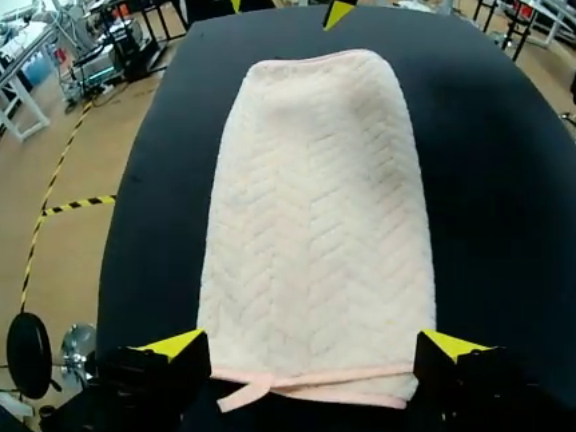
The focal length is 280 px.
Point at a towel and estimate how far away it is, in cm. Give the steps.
Location: (318, 217)
Endpoints: (208, 233), (428, 228)
Span in the image = √((428 − 208)² + (233 − 228)²) = 220 px
Physical span ≈ 17.8 cm
Distance from the camera = focal length × physical span ÷ span in the image = 280 × 17.8 ÷ 220 = 22.7 cm
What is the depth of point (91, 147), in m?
1.325
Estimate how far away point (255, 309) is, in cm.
18.7
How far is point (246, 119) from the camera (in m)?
0.273
